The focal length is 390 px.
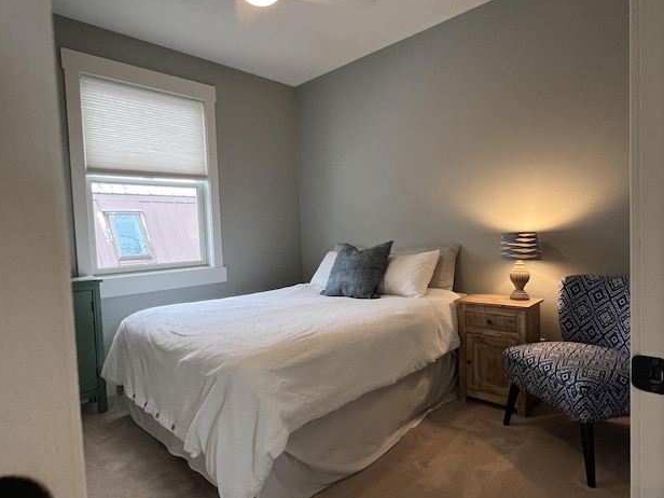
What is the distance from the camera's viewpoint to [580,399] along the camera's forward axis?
69.9 inches

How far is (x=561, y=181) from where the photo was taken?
101 inches

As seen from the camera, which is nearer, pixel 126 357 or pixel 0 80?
pixel 0 80

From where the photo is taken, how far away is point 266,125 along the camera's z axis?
12.9 ft

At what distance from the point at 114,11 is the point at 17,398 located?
3181mm

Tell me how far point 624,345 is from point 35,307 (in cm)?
259

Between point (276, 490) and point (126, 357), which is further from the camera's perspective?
point (126, 357)

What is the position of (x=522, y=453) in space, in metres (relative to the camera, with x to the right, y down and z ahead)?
(0.98, 1.06, 2.02)

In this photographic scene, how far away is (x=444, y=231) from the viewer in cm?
317

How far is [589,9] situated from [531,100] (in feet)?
1.89

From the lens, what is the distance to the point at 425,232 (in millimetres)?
3284

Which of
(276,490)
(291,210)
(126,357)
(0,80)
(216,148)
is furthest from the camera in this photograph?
(291,210)

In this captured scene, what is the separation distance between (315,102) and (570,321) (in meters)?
3.04

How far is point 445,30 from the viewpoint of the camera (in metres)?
3.03

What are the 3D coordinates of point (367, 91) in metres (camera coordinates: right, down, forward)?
(0.32, -1.46, 3.57)

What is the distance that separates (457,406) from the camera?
257cm

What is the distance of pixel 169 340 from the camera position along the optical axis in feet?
6.47

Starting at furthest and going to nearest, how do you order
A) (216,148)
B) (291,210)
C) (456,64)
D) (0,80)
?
(291,210) > (216,148) > (456,64) > (0,80)

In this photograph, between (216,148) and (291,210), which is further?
(291,210)

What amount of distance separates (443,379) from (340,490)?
44.6 inches

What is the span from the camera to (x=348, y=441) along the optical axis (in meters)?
1.93

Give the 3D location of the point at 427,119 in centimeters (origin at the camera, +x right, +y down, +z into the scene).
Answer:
(79, -108, 321)

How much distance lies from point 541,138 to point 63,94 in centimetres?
332
